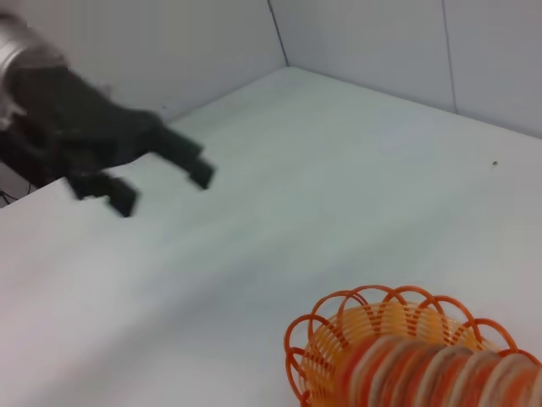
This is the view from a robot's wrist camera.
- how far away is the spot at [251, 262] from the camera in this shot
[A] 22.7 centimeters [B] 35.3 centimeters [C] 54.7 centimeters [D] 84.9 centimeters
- C
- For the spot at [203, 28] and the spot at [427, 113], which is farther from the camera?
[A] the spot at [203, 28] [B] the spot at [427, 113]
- A
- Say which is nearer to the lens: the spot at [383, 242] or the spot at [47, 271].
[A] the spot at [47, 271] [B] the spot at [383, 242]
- B
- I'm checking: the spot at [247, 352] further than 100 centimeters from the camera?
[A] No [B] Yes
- A
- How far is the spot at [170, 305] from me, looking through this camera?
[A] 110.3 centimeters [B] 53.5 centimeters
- B
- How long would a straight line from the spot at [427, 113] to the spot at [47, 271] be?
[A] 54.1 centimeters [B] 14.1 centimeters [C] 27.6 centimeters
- A
